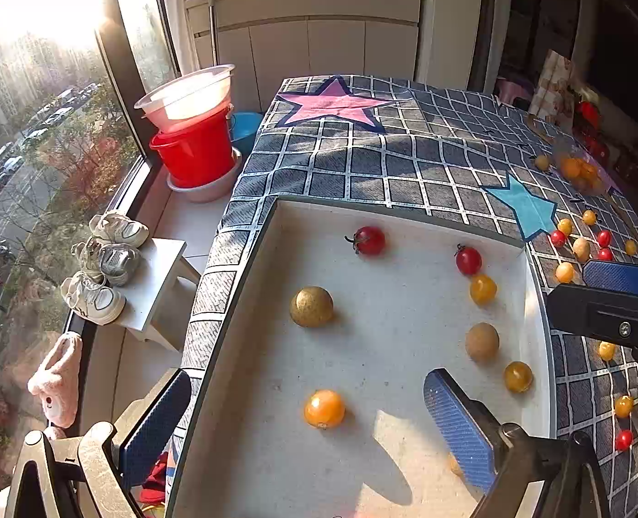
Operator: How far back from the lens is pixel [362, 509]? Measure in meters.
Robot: 0.108 m
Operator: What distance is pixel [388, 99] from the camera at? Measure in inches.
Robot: 17.2 in
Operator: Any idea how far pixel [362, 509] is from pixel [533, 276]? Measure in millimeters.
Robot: 201 mm
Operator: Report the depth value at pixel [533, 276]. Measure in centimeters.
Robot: 17.4 cm
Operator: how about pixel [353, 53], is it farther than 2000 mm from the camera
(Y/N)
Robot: N
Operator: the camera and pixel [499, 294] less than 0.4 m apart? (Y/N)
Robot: Y
